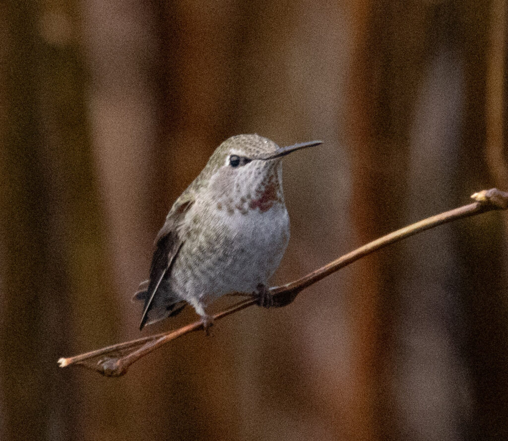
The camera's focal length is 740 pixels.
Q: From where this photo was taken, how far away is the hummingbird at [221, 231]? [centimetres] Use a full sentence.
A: Looking through the camera, the hummingbird at [221, 231] is about 18.8 cm away.
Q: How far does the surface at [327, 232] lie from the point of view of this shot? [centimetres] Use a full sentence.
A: In this image, the depth of the surface at [327, 232] is roughly 18.6 cm.
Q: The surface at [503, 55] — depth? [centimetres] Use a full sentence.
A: The surface at [503, 55] sits 17.4 cm from the camera.
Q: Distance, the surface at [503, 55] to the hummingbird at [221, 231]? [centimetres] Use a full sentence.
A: Going straight from the surface at [503, 55] to the hummingbird at [221, 231] covers 8.1 cm.
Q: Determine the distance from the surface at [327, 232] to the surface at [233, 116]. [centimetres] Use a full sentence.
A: A straight line from the surface at [327, 232] to the surface at [233, 116] would be 3.8 cm long.
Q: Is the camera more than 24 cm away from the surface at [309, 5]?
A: nope
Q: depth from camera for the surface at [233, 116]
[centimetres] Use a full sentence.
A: In this image, the depth of the surface at [233, 116] is roughly 19.0 cm.
